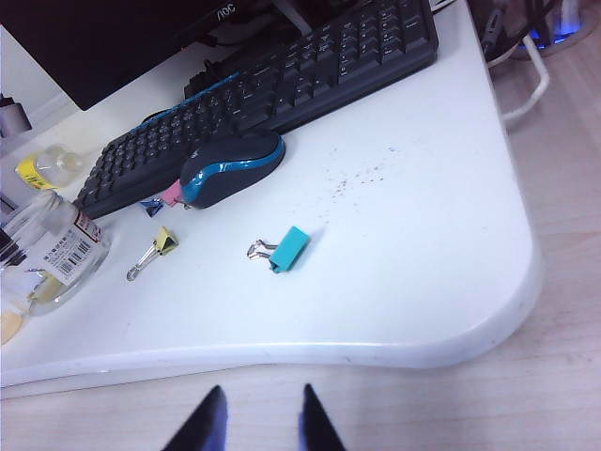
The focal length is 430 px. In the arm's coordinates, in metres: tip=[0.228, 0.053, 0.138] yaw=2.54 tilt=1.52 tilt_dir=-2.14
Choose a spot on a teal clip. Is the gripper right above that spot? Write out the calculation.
Teal clip: at (285, 254)
Spot straight below the gripper: below the image
Gap right in the image ≈ -0.039 m
Gap up in the image ≈ 0.132 m
Image right, in the arm's axes = (cos(yaw), sin(yaw)) = (cos(2.54), sin(2.54)) = (-0.824, 0.566)
Image up, in the arm's axes = (-sin(yaw), cos(yaw)) = (-0.566, -0.824)
Move = gap right · image right + gap up · image up = -0.039 · (-0.824, 0.566) + 0.132 · (-0.566, -0.824) = (-0.043, -0.131) m
Goal = tip + move = (0.228, 0.053) + (-0.043, -0.131) = (0.185, -0.078) m
Length of the move = √((-0.043)² + (-0.131)²) = 0.138 m
Lined up (within 0.02 m)? 0.138 ≥ 0.02, so no
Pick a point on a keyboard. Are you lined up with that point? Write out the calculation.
Keyboard: at (377, 44)
Spot straight below the gripper: below the image
Gap right in the image ≈ 0.055 m
Gap up in the image ≈ 0.321 m
Image right, in the arm's axes = (cos(yaw), sin(yaw)) = (cos(2.54), sin(2.54)) = (-0.824, 0.566)
Image up, in the arm's axes = (-sin(yaw), cos(yaw)) = (-0.566, -0.824)
Move = gap right · image right + gap up · image up = 0.055 · (-0.824, 0.566) + 0.321 · (-0.566, -0.824) = (-0.227, -0.233) m
Goal = tip + move = (0.228, 0.053) + (-0.227, -0.233) = (0.001, -0.180) m
Length of the move = √((-0.227)² + (-0.233)²) = 0.325 m
Lined up (within 0.02 m)? 0.325 ≥ 0.02, so no
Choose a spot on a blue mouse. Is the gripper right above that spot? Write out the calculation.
Blue mouse: at (226, 164)
Spot straight below the gripper: below the image
Gap right in the image ≈ -0.087 m
Gap up in the image ≈ 0.246 m
Image right, in the arm's axes = (cos(yaw), sin(yaw)) = (cos(2.54), sin(2.54)) = (-0.824, 0.566)
Image up, in the arm's axes = (-sin(yaw), cos(yaw)) = (-0.566, -0.824)
Move = gap right · image right + gap up · image up = -0.087 · (-0.824, 0.566) + 0.246 · (-0.566, -0.824) = (-0.068, -0.252) m
Goal = tip + move = (0.228, 0.053) + (-0.068, -0.252) = (0.160, -0.199) m
Length of the move = √((-0.068)² + (-0.252)²) = 0.261 m
Lined up (within 0.02 m)? 0.261 ≥ 0.02, so no
